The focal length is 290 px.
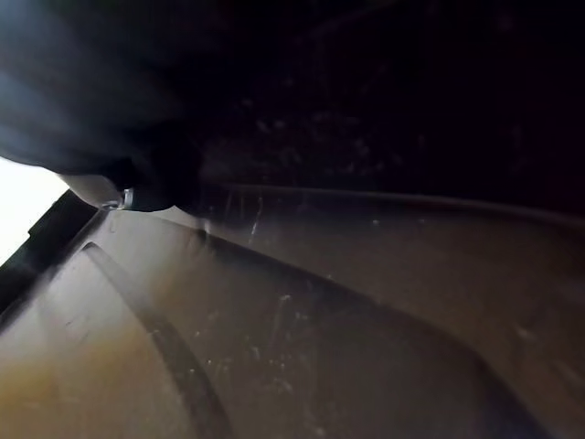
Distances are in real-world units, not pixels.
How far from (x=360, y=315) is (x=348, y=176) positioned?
1.39 inches

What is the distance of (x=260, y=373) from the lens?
2.74 inches

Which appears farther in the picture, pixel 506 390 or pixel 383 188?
pixel 383 188

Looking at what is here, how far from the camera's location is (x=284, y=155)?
0.082 m

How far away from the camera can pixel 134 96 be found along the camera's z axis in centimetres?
7.5

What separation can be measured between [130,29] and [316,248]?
64 millimetres

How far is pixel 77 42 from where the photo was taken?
0.062 meters

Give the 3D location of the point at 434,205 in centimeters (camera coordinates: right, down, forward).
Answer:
(3.4, -0.6, 6.2)

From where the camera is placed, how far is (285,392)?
63mm

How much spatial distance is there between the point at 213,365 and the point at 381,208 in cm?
6.1

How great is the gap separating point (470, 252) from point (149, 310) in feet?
0.340

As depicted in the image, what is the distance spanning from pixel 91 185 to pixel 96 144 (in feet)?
0.070

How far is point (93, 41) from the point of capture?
2.44 inches

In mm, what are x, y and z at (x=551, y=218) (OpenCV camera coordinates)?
(46, -3, 49)

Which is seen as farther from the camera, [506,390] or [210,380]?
[210,380]

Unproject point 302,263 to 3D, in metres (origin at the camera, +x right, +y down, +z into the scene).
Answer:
(0.006, 0.008, 0.077)

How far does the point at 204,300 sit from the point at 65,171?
6.3 centimetres

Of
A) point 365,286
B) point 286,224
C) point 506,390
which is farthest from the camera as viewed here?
point 286,224

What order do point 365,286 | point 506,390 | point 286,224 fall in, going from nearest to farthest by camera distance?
point 506,390 < point 365,286 < point 286,224

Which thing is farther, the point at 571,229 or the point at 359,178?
the point at 359,178

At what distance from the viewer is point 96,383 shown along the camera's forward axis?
0.104m

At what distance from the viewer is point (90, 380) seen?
0.349 feet

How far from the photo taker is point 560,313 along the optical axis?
0.043 meters
